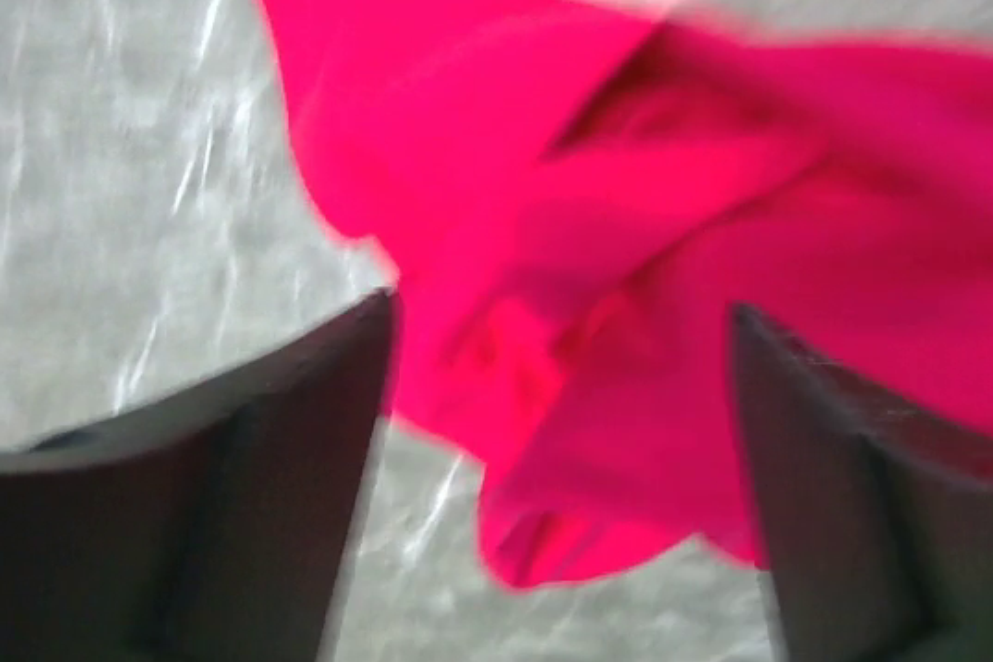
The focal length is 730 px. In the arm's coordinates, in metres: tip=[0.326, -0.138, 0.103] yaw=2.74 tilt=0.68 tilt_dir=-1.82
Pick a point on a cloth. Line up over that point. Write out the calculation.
Cloth: pixel (581, 174)
Where the gripper would land: (585, 270)
Error right in the image: about -0.001 m
Error up in the image: about 0.025 m
Image right, in the arm's axes = (cos(yaw), sin(yaw)) = (cos(2.74), sin(2.74)) = (-0.920, 0.391)
Image up, in the arm's axes = (-sin(yaw), cos(yaw)) = (-0.391, -0.920)
Move = error right * image right + error up * image up = -0.001 * (-0.920, 0.391) + 0.025 * (-0.391, -0.920) = (-0.009, -0.023) m
Goal = tip + move = (0.326, -0.138) + (-0.009, -0.023) = (0.317, -0.161) m
Distance to move = sqrt((-0.009)^2 + (-0.023)^2) = 0.025 m
Lined up before the move (within 0.02 m)? 0.025 >= 0.02, so no
